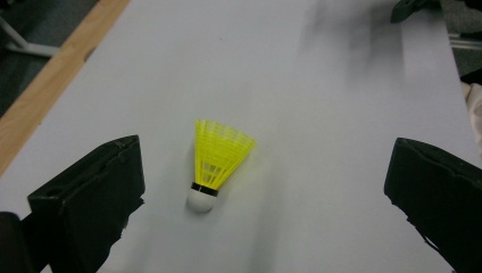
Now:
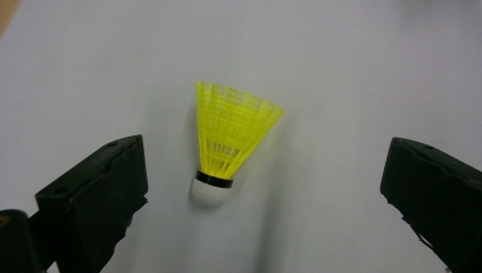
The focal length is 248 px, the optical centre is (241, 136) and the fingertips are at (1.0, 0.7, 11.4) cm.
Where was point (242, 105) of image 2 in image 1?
[224, 134]
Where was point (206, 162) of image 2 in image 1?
[199, 175]
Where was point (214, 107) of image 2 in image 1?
[205, 136]
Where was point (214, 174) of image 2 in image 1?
[204, 184]
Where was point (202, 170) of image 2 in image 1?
[196, 181]
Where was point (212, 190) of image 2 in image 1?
[202, 196]
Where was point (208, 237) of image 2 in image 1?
[197, 236]
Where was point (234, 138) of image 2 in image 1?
[219, 158]
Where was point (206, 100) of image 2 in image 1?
[201, 131]
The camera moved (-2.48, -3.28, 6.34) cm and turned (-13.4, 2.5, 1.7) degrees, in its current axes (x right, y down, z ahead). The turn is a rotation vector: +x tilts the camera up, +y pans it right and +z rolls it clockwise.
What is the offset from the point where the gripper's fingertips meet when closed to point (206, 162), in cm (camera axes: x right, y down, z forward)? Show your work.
Match in image 1: (199, 175)
Lens distortion: small
Corrected for the turn = (199, 175) rotated by (13.4, -2.5, -1.7) degrees = (189, 118)
Disparity in y = 118 - 162 = -44 px
Pixels from centre = 118 - 136 = -18 px
Depth = (focal length * move down - pixels from centre * move ahead) / disparity = (248 * (-3.28) - (-18) * 6.34) / (-44) = (-813.44 - (-114.12)) / (-44) = -699.32 / (-44) = 15.9 cm
Right of the camera = (x - centre x) * depth / focal length = (206 - 241) * 15.9 / 248 = -2.2 cm
Down from the camera = (y - centre y) * depth / focal length = (162 - 136) * 15.9 / 248 = 1.7 cm
Offset = (right, down, depth) - fingertips = (-2.2, 1.7, 15.9) - (1.0, 0.7, 11.4) = (-3.2, 1.0, 4.5) cm
Is that point where the fingertips would close? no
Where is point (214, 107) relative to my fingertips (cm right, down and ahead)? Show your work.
Match in image 1: (205, 136)
Lens distortion: small
Corrected for the turn = (205, 136) rotated by (13.4, -2.5, -1.7) degrees = (192, 78)
Disparity in y = 78 - 107 = -29 px
Pixels from centre = 78 - 136 = -58 px
Depth = (focal length * move down - pixels from centre * move ahead) / disparity = (248 * (-3.28) - (-58) * 6.34) / (-29) = (-813.44 - (-367.72)) / (-29) = -445.72 / (-29) = 15.4 cm
Right of the camera = (x - centre x) * depth / focal length = (214 - 241) * 15.4 / 248 = -1.7 cm
Down from the camera = (y - centre y) * depth / focal length = (107 - 136) * 15.4 / 248 = -1.8 cm
Offset = (right, down, depth) - fingertips = (-1.7, -1.8, 15.4) - (1.0, 0.7, 11.4) = (-2.7, -2.5, 4.0) cm
Is that point where the fingertips would close? no
